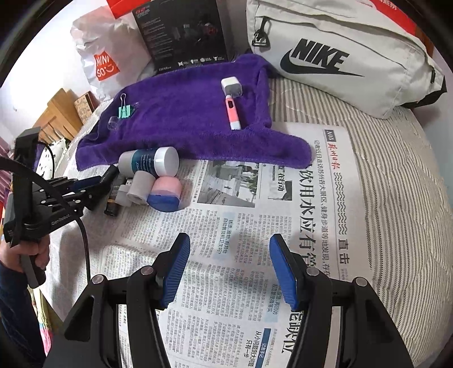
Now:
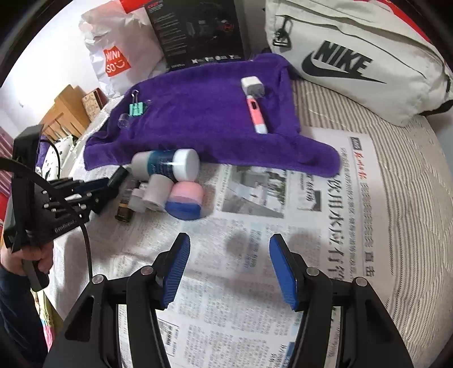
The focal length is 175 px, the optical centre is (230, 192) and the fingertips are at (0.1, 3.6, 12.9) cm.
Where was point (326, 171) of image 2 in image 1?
[298, 162]
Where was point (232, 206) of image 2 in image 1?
[207, 198]
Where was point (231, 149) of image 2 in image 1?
[208, 145]
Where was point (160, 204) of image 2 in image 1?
[142, 198]
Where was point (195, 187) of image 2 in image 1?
[174, 181]
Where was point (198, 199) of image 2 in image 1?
[177, 192]
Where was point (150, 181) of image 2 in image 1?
[134, 178]
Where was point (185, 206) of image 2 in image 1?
[164, 198]
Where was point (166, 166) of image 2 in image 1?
[148, 163]
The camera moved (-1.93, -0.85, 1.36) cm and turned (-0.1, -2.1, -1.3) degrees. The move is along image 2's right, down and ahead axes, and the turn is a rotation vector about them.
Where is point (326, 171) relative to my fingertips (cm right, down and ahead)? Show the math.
Match in image 1: (298, 162)
Lens distortion: too large to triangulate
Depth ≈ 15.7 cm
Right of the camera ≈ 9.8 cm
Down from the camera ≈ -2.2 cm
From the fingertips = (right, down, depth) - fingertips = (9.8, -2.2, 15.7) - (0.1, 3.6, 12.9) = (9.7, -5.8, 2.8) cm
Would closing now pinch that exact spot? no
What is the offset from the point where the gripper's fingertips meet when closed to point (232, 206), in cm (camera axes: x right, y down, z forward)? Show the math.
Match in image 1: (207, 198)
Lens distortion: small
Without the rotation = (207, 198) rotated by (0.1, 2.1, 1.3) degrees = (213, 197)
Disparity in x = 213 - 232 = -19 px
Pixels from centre = 213 - 230 = -17 px
Depth = (focal length * move right - pixels from centre * move ahead) / disparity = (175 * (-1.93) - (-17) * 1.36) / (-19) = (-337.75 - (-23.12)) / (-19) = -314.63 / (-19) = 16.6 cm
Right of the camera = (x - centre x) * depth / focal length = (232 - 230) * 16.6 / 175 = 0.2 cm
Down from the camera = (y - centre y) * depth / focal length = (206 - 192) * 16.6 / 175 = 1.3 cm
From the fingertips = (right, down, depth) - fingertips = (0.2, 1.3, 16.6) - (0.1, 3.6, 12.9) = (0.1, -2.3, 3.7) cm
Would closing now pinch that exact spot? no
